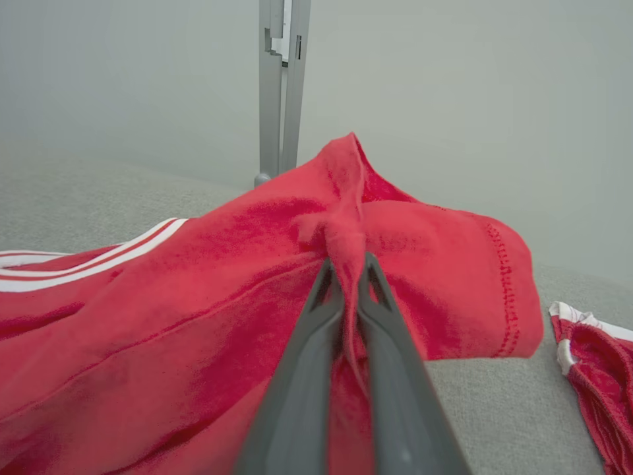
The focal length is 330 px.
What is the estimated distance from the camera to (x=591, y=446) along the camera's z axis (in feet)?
0.62

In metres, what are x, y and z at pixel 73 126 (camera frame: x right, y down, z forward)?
(-0.537, -0.246, 0.734)

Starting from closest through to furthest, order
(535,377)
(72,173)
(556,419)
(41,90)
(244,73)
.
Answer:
(556,419), (535,377), (72,173), (244,73), (41,90)

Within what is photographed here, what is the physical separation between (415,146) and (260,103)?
0.29 m

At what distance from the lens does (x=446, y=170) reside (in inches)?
23.17

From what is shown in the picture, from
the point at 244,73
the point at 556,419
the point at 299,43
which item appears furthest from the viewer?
the point at 244,73

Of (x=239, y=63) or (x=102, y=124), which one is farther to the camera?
(x=102, y=124)

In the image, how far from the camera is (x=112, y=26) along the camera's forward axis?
0.59 meters

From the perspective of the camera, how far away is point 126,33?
0.59 metres

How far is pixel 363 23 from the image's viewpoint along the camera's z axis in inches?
19.43

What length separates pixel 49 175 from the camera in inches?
13.93

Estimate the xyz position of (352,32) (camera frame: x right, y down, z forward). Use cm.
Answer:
(5.7, -32.4, 50.5)

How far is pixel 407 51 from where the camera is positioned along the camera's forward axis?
49.9 centimetres

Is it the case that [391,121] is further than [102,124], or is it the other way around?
[102,124]

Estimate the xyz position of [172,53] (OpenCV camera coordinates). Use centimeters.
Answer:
(-25.9, -33.3, 59.3)

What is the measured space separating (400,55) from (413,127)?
117mm

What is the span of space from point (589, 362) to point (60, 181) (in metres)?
0.50

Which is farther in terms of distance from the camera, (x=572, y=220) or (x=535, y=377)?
(x=572, y=220)

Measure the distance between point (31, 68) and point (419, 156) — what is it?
2.657ft

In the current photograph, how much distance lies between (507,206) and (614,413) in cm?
48.3

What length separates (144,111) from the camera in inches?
26.47

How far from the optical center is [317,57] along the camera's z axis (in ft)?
1.77

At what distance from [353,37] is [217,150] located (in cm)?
34.4
